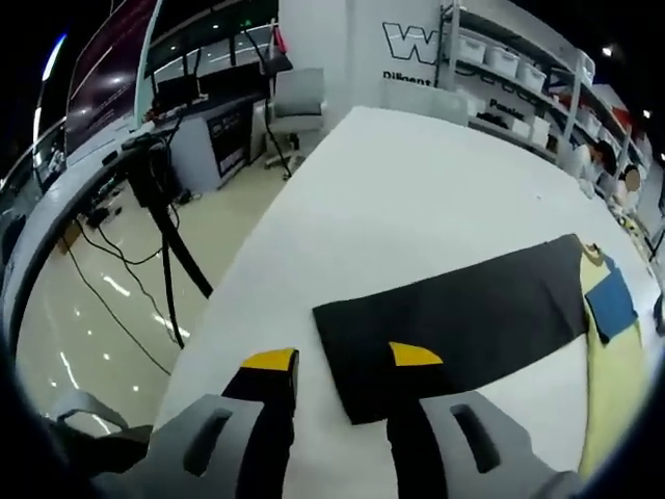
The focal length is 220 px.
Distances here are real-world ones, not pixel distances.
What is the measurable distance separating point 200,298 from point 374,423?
3.936ft

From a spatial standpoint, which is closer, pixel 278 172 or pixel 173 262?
pixel 173 262

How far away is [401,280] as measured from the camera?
179 mm

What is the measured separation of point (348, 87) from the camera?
175.3 cm

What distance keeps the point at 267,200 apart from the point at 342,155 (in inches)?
53.64

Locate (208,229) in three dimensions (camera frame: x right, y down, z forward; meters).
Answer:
(-0.915, -0.141, 1.369)

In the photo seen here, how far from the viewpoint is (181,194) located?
157.8cm

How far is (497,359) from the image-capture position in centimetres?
12.1

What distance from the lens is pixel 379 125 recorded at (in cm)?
54.6

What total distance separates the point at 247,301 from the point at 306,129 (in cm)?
171.9

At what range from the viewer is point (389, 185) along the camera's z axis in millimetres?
291

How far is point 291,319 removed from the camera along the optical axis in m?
0.15

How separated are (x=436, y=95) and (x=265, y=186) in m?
1.46

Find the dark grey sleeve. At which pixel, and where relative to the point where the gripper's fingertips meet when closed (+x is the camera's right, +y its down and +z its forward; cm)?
[457,322], offset (9.6, 0.7, 2.2)

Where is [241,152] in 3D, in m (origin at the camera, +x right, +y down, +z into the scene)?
(-0.916, -0.926, 1.823)

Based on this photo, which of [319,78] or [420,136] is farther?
[319,78]

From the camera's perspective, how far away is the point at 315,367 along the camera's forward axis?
12.9cm

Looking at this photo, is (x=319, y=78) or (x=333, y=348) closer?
(x=333, y=348)
